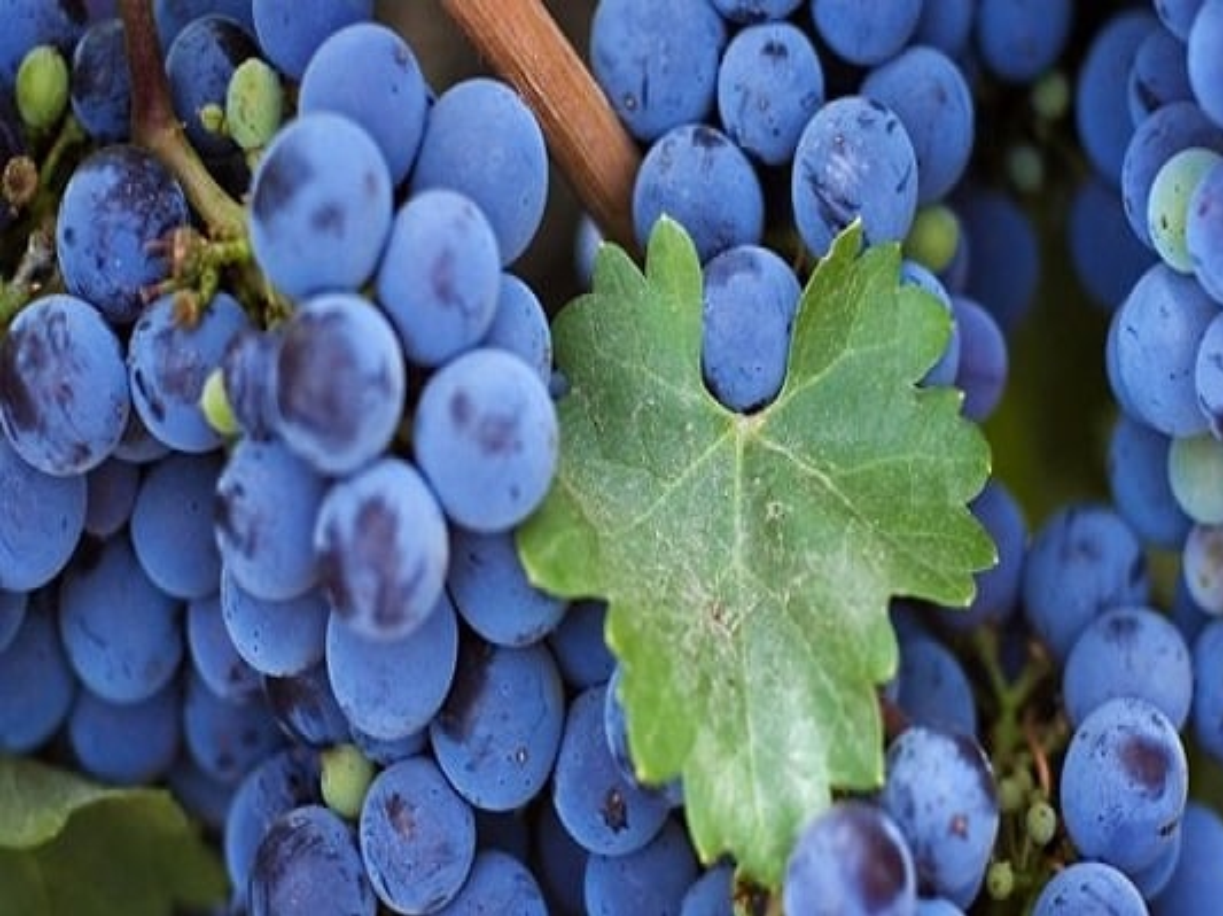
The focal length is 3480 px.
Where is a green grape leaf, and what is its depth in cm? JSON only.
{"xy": [758, 529], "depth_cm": 34.2}
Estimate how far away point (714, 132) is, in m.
0.36
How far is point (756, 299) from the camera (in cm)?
34.6
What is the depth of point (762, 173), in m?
0.36
